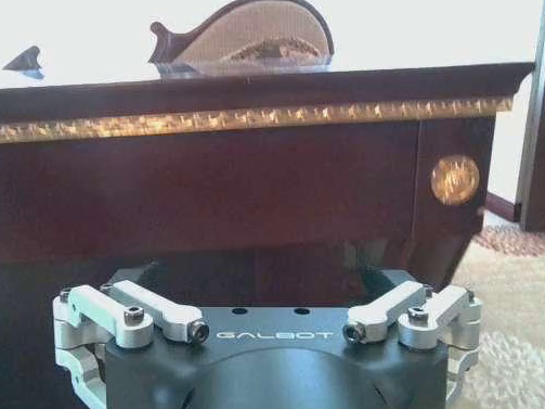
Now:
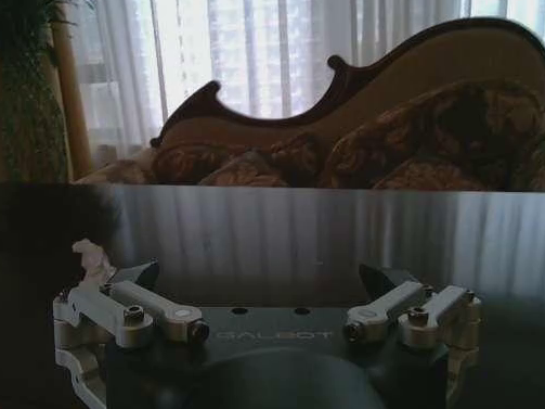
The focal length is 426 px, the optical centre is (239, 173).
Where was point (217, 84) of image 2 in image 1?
[37, 48]
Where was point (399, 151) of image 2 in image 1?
hidden
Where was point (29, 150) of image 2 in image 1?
out of view
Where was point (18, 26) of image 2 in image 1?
out of view
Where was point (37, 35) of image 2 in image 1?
out of view
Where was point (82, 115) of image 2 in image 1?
out of view
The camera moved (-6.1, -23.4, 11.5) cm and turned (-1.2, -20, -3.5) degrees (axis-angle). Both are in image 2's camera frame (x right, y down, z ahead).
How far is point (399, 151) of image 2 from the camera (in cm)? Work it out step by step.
Same point in image 1: hidden, so can't triangulate
Depth by eye ~ 149.6 cm
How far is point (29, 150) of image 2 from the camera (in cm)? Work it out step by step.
Same point in image 1: out of view, so can't triangulate
Depth by eye ~ 222.2 cm
